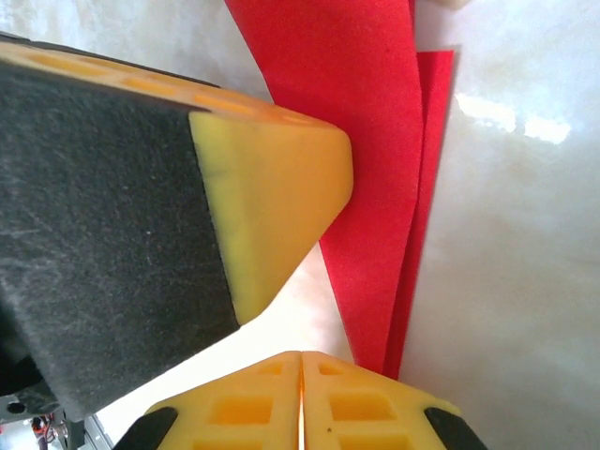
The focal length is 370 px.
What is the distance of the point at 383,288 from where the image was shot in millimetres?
82

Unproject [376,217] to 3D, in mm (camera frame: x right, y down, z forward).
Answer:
(16, -2, 80)

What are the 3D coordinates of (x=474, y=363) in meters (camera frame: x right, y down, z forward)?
(0.034, 0.026, 0.072)

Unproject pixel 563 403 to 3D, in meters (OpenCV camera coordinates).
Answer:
(0.046, 0.030, 0.063)

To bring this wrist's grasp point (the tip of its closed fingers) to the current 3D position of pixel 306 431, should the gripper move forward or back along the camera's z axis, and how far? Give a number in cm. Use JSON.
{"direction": "back", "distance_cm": 3.6}

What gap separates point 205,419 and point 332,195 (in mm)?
46

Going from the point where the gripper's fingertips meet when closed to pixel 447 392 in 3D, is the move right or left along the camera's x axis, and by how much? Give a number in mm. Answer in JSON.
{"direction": "right", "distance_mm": 30}

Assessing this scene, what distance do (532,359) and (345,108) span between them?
61 millimetres

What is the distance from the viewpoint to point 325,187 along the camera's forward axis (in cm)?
7.1

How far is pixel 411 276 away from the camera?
3.04 inches

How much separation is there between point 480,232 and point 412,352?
0.102 ft

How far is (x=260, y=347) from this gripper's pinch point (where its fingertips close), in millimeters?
26

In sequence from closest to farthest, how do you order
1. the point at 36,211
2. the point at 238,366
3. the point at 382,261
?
the point at 36,211 → the point at 382,261 → the point at 238,366

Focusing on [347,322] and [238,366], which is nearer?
[347,322]

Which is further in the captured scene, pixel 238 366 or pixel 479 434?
pixel 238 366

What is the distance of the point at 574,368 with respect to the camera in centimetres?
6.1

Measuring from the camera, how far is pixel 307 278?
0.319 feet

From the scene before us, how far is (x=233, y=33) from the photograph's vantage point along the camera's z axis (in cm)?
9.8

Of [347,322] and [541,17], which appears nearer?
[541,17]

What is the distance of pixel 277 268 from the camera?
63 millimetres

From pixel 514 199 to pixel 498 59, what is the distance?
0.023 meters

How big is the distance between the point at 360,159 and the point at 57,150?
57 millimetres

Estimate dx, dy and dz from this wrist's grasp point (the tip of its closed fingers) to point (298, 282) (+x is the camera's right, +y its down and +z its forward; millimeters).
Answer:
(-1, -21, 6)

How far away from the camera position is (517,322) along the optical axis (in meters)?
0.066

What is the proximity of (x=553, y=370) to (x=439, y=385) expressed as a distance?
0.022 m

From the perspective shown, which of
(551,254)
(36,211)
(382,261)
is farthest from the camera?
(382,261)

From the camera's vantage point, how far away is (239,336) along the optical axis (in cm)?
12.2
